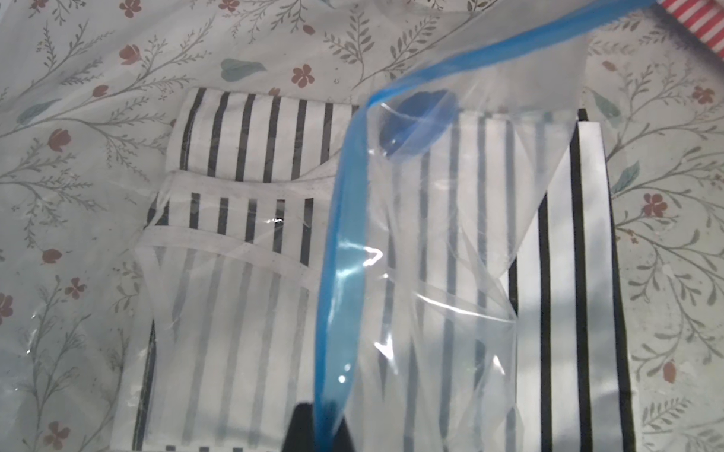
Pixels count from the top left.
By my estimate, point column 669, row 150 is 29.0 centimetres from the camera.
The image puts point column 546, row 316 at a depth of 25.3 centimetres.
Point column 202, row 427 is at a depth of 22.2 centimetres.
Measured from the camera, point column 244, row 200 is 25.0 centimetres away.
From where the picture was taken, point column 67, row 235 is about 23.4 centimetres away.
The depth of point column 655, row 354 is 26.0 centimetres.
